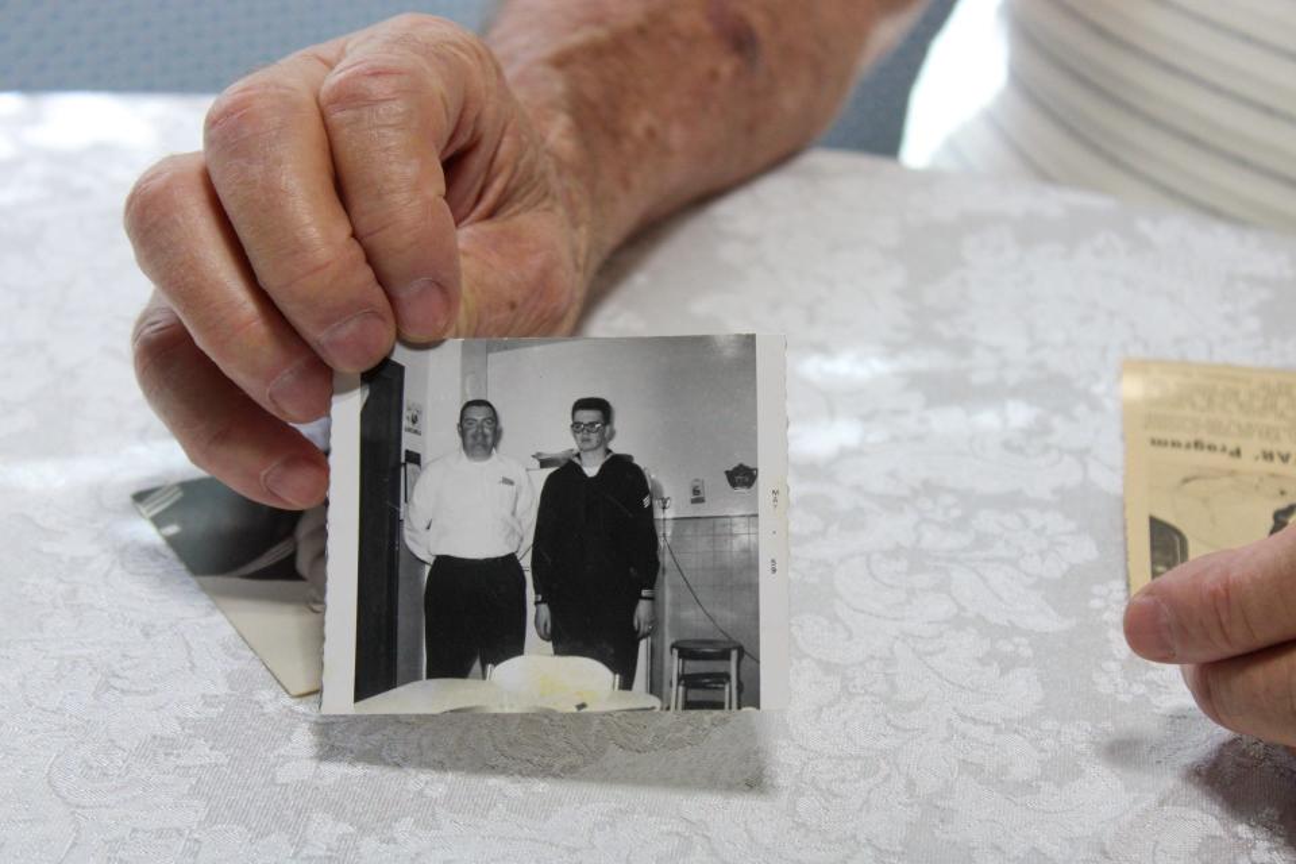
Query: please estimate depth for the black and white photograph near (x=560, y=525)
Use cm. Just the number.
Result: 38.2
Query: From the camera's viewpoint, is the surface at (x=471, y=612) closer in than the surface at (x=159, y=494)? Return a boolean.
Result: true
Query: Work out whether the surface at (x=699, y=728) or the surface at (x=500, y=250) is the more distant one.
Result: surface at (x=500, y=250)
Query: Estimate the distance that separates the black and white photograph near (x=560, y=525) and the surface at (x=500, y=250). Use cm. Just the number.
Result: 9.5
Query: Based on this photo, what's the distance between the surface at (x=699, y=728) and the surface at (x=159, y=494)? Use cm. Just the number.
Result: 14.1
